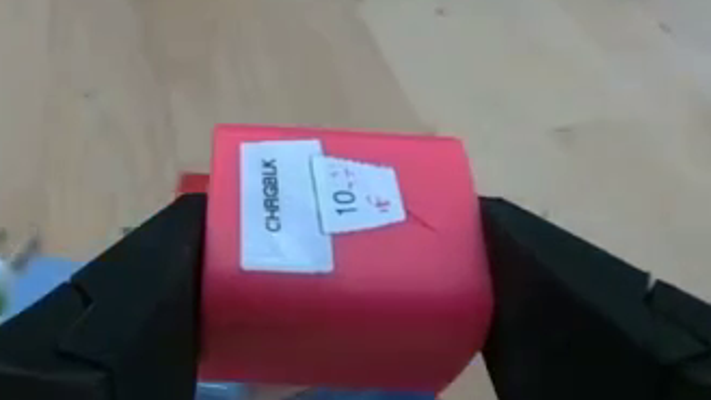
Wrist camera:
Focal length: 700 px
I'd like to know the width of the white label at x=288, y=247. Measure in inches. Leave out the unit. 0.4
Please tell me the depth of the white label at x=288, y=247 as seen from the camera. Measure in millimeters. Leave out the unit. 92
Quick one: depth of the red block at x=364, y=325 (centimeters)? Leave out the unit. 9.1
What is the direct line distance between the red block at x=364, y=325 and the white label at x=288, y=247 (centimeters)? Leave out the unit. 1.4
